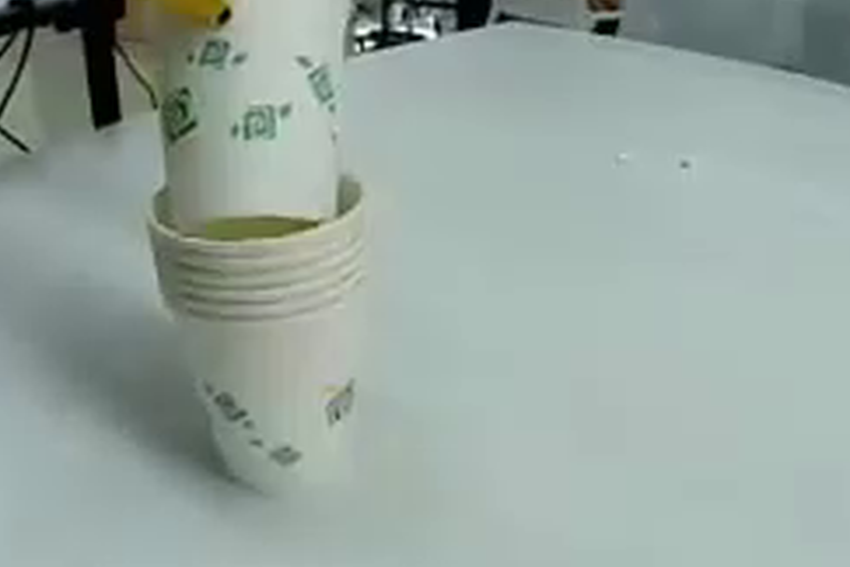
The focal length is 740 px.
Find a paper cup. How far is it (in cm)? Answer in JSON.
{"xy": [250, 85], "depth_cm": 21.6}
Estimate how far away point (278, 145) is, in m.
0.221
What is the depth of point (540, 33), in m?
1.221
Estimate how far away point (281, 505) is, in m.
0.260
